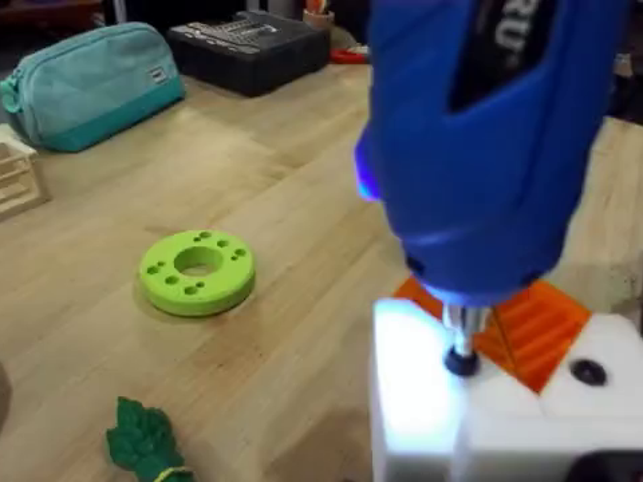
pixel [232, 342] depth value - 0.36 m.
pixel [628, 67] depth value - 1.57 m.
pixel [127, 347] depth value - 0.35 m.
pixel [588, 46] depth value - 0.09 m.
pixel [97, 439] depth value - 0.29 m.
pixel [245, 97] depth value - 0.72 m.
